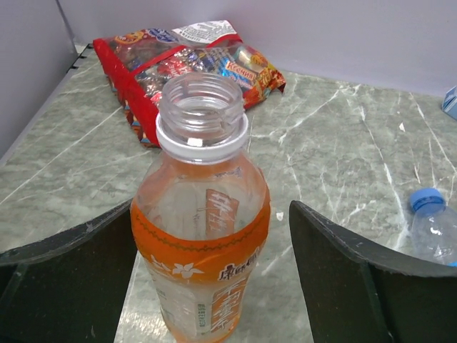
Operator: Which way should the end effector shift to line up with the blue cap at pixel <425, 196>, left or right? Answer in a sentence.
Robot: In this image, the blue cap at pixel <425, 196> sits on the gripper's right.
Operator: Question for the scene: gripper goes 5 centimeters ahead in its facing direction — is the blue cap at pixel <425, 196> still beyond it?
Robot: yes
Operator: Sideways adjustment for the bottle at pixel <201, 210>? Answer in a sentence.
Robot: Measured left/right from the fingertips, the bottle at pixel <201, 210> sits 0.4 centimeters left.
